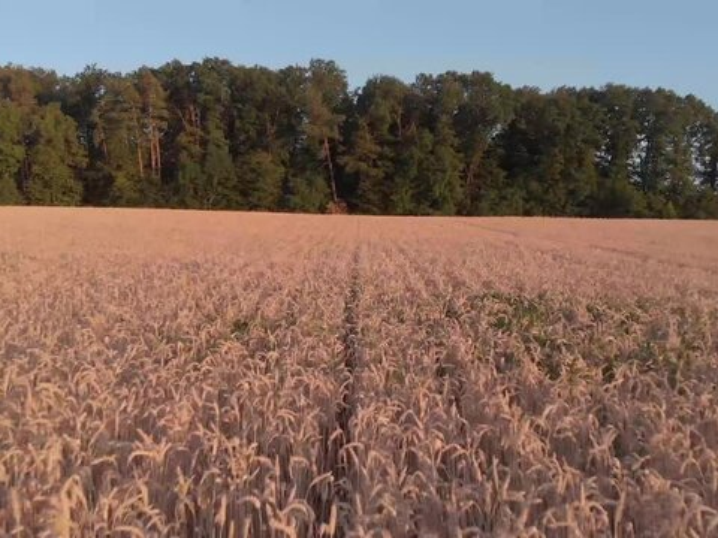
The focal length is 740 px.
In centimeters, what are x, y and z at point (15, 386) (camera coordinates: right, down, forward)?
(-237, 81, 516)

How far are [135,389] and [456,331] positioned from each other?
3805mm

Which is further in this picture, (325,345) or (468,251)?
(468,251)

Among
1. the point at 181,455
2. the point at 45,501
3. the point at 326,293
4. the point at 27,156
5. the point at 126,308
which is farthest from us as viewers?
the point at 27,156

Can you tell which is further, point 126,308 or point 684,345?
point 126,308

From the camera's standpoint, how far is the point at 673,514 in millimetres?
3084

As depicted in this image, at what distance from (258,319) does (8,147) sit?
227 feet

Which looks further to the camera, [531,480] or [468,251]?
[468,251]

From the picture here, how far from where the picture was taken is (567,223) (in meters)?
49.5

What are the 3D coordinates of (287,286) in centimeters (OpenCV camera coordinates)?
(-115, 28, 1208)

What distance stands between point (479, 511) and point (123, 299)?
7978 millimetres

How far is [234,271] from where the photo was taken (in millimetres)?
15298

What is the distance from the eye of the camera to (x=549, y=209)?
7328cm

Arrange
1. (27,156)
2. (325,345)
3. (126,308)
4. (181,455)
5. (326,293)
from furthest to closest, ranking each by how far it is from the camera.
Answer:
(27,156), (326,293), (126,308), (325,345), (181,455)

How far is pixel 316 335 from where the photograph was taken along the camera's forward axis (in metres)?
7.48

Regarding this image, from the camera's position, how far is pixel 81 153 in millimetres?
72039

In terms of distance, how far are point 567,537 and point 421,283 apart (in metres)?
9.82

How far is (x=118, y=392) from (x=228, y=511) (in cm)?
160

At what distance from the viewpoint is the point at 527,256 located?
69.2 ft

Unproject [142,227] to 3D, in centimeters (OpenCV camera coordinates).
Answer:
(-1066, -203, 3685)

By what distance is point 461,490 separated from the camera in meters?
3.45

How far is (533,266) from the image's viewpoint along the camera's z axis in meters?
17.1

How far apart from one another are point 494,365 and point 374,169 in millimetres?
69787
